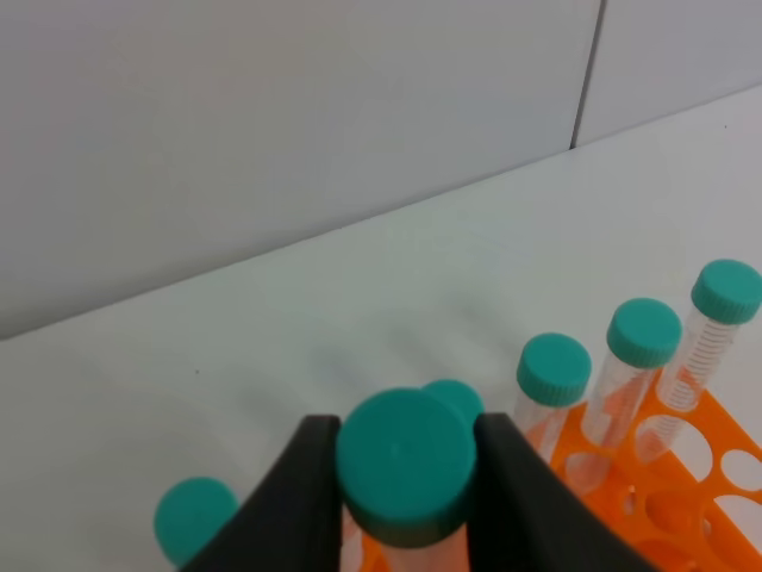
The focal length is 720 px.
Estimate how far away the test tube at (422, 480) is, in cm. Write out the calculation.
True size ≈ 1.8 cm
Endpoints: (338, 480), (472, 480)
Apparent size = 472 − 338 = 134 px
Distance from the camera = focal length × true size ÷ apparent size = 720 × 1.8 ÷ 134 = 9.7 cm
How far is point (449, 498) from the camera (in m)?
0.096
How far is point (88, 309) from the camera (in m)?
0.350
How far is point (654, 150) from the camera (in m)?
0.435
